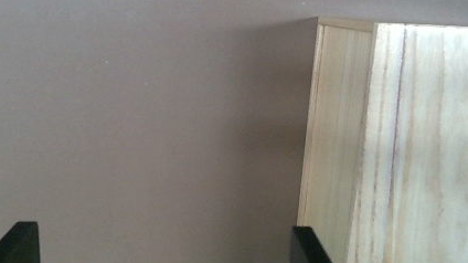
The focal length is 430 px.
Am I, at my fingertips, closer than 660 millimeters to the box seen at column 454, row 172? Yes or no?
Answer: Yes
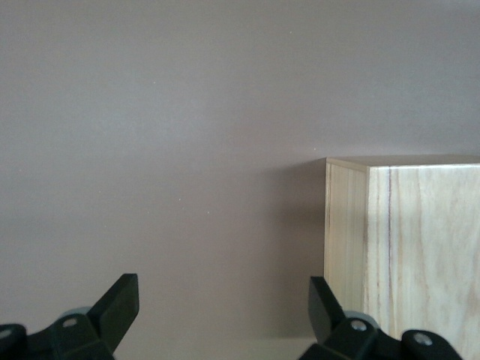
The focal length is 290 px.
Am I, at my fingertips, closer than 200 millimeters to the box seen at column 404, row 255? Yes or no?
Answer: No
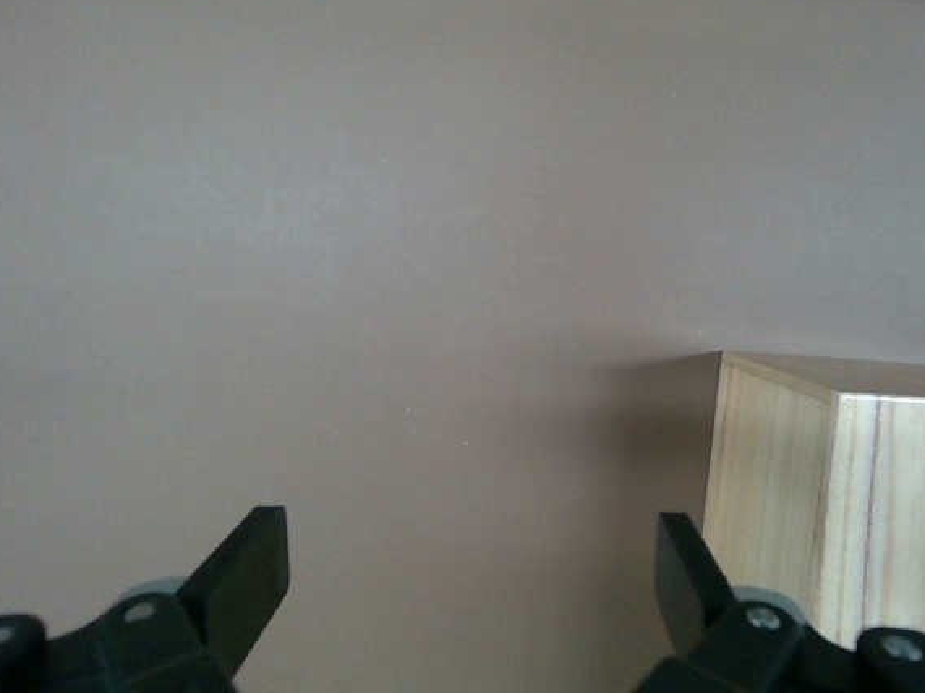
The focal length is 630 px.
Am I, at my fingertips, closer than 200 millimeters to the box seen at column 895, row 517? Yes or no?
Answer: No
